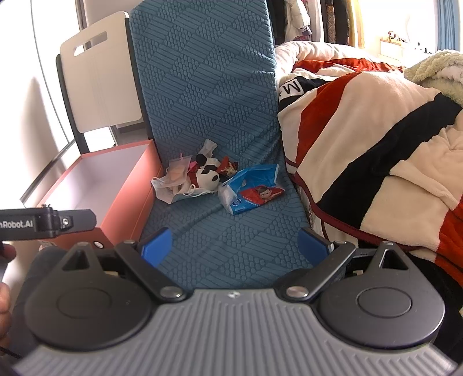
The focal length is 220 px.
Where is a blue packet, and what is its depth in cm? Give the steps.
Location: (253, 187)
Opposite edges: (219, 199), (276, 178)
Apparent size = sqrt((276 - 219)^2 + (199 - 178)^2) = 61 px
Actual size: about 14.0 cm
Depth = focal length * actual size / apparent size = 220 * 14.0 / 61 = 50.5 cm
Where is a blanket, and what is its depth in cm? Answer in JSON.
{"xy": [373, 143], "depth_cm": 27.3}
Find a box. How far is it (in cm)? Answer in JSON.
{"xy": [110, 182], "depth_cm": 65.5}
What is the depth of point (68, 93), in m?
0.53
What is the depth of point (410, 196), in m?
0.21
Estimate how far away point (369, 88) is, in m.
0.28
